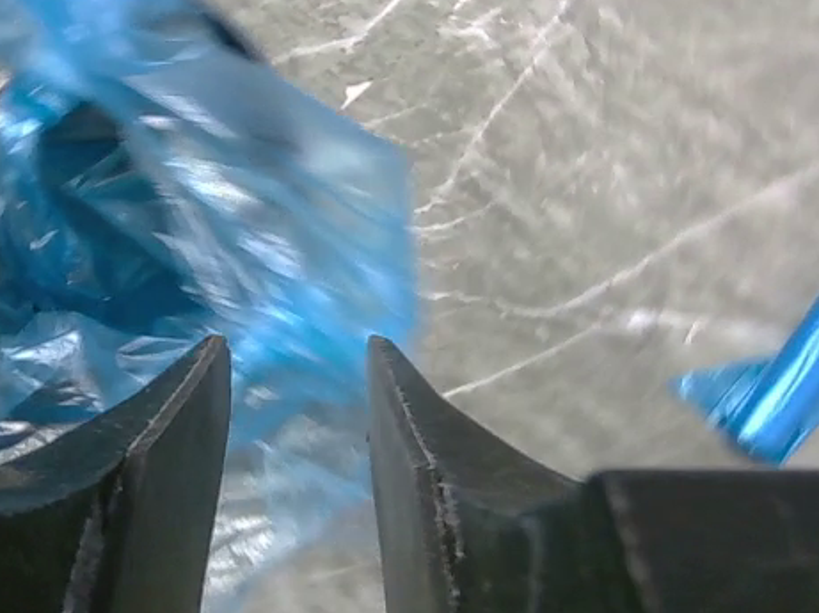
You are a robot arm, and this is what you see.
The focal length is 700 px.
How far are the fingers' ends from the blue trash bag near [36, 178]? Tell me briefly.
10.9cm away.
